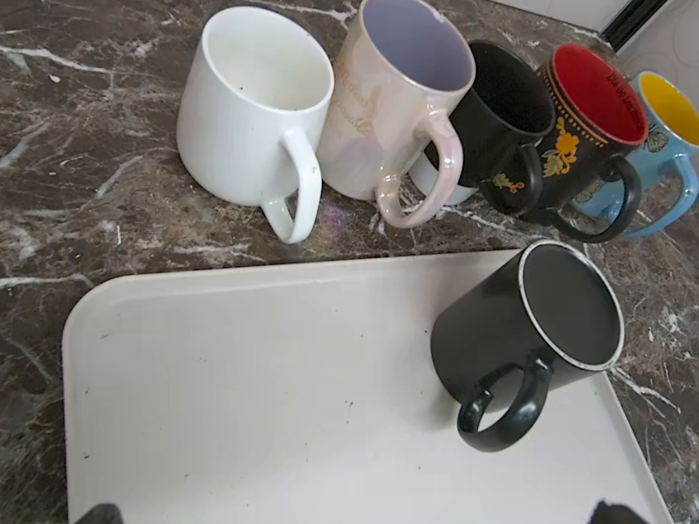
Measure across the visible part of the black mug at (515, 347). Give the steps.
Real span ≈ 12.1 cm
Edges: (453, 396), (604, 278)
Span in the image = sqrt((604 - 453)^2 + (396 - 278)^2) = 192 px
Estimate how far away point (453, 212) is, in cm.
42.4
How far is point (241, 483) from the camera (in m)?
0.252
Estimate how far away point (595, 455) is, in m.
0.360
